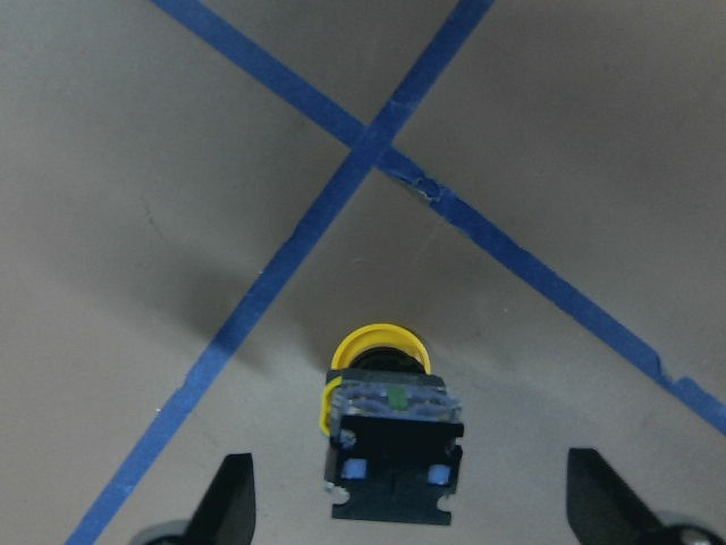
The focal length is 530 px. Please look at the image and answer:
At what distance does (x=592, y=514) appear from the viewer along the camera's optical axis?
0.128 metres

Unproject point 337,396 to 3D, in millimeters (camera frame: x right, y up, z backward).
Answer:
(-8, -34, -147)

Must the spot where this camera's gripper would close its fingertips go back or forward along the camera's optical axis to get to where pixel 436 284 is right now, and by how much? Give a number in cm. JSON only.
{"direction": "forward", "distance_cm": 4.6}

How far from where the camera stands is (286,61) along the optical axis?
0.620 feet

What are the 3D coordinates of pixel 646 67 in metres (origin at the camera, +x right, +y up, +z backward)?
(0.104, 0.077, -0.194)

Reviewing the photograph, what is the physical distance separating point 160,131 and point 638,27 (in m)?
0.178

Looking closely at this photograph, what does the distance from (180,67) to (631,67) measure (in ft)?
0.539

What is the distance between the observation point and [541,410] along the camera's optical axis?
217 mm

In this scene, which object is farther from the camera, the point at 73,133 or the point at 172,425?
the point at 172,425

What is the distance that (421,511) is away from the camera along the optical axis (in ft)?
0.464

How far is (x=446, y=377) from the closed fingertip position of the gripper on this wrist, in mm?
58

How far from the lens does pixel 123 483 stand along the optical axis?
0.215 metres

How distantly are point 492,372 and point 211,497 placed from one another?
0.127 meters

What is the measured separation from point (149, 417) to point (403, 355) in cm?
10.6

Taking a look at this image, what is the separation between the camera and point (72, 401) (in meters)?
0.208

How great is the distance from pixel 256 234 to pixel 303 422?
0.257ft

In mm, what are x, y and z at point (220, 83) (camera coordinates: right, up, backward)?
(-52, 69, -189)

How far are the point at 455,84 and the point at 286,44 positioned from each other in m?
0.063

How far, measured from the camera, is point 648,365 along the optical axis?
0.215 m

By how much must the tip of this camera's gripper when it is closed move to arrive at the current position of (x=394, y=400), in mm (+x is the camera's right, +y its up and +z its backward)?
(-5, 22, 12)

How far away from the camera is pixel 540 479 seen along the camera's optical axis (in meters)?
0.222

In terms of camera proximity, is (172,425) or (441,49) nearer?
(441,49)

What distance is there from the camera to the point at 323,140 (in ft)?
0.638

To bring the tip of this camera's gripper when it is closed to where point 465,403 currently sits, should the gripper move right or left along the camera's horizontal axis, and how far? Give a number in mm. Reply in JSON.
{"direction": "right", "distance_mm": 28}

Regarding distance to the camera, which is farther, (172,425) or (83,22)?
(172,425)
